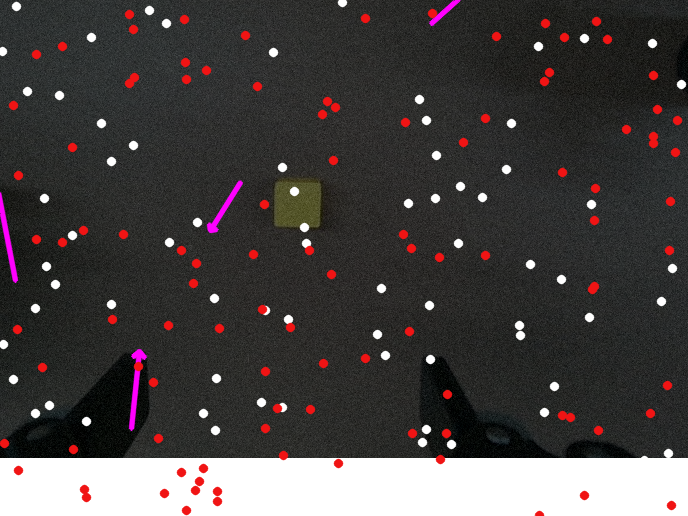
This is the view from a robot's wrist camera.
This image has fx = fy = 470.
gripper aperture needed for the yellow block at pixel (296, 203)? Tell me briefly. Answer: About 5.2 cm, judging by the image.
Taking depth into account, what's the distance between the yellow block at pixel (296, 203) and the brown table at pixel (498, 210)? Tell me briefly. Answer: That's roughly 23.6 cm.
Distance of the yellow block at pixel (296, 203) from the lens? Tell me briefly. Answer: Somewhere near 49.6 cm.
